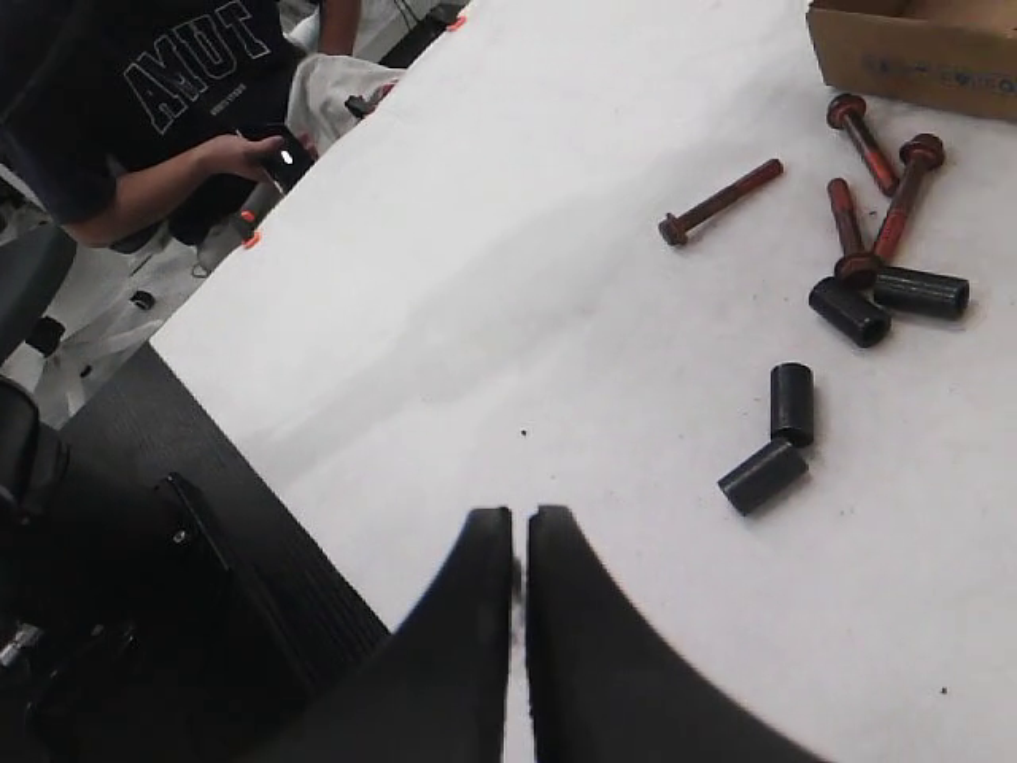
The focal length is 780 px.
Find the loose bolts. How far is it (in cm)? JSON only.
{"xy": [723, 201], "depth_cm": 43.2}
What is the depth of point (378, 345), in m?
0.529
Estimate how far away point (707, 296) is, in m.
0.406
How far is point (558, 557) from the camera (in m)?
0.097
